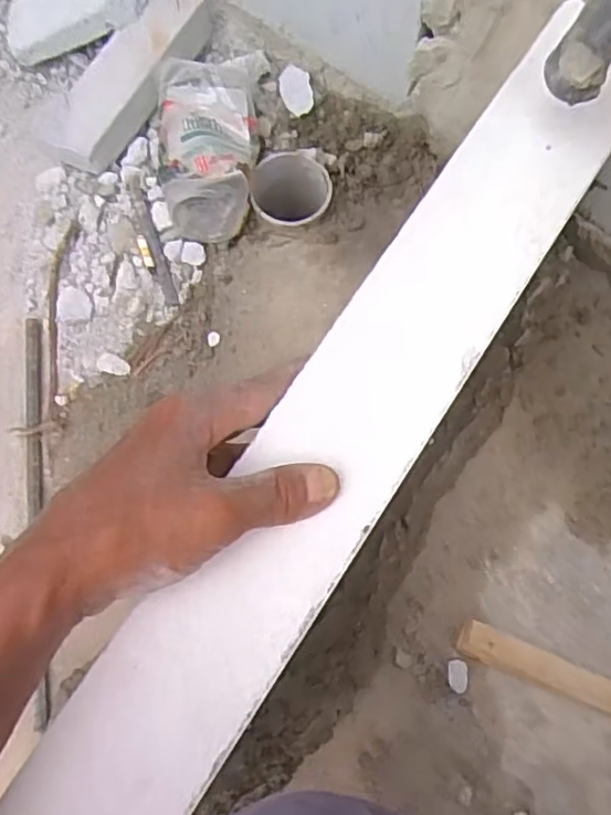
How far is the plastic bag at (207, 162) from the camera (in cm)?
61.6
